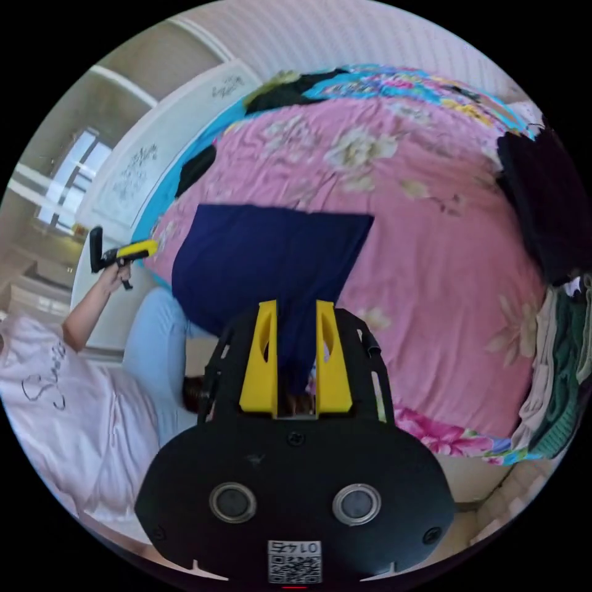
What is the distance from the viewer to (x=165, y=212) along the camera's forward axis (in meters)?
0.593

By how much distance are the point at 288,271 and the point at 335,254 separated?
7.7 cm

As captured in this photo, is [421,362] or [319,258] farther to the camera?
[319,258]

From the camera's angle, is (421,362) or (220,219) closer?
(421,362)

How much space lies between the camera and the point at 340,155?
0.943ft

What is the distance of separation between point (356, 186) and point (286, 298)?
228 mm

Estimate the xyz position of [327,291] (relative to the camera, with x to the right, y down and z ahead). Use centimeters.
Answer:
(4.7, -1.2, 23.7)

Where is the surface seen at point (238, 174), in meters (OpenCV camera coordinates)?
(-0.157, -0.357, 0.404)

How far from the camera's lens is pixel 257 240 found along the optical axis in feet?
1.016

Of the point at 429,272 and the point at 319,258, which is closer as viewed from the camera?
the point at 429,272

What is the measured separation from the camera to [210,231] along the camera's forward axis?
0.376m

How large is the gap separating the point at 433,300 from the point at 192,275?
474 millimetres

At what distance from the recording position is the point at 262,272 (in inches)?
11.43

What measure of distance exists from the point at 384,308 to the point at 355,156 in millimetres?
309

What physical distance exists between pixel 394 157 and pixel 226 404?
42.2 cm

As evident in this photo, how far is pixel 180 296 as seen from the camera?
44.1cm

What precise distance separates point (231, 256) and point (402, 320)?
316mm

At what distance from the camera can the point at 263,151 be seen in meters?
0.393

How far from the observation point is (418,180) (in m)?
0.206

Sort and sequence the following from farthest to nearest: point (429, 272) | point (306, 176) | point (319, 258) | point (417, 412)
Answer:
point (306, 176), point (319, 258), point (429, 272), point (417, 412)

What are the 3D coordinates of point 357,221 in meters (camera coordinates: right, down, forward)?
(0.096, -0.119, 0.236)

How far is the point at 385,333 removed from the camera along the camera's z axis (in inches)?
7.71

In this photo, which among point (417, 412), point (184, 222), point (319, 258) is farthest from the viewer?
point (184, 222)
